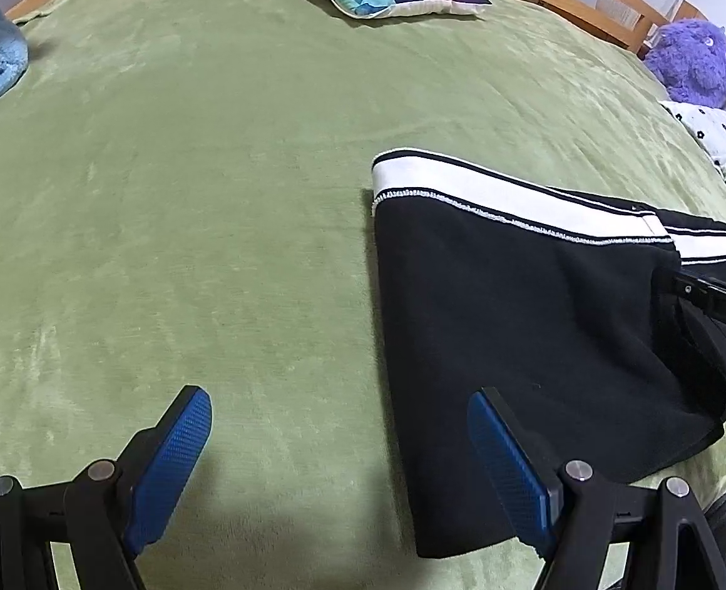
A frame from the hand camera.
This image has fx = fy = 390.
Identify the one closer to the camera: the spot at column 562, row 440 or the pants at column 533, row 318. spot at column 562, row 440
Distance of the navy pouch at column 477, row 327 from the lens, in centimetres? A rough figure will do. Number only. Navy pouch not visible.
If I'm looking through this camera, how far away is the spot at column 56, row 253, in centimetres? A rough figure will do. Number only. 20
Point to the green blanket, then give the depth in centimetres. column 196, row 181, 26 centimetres
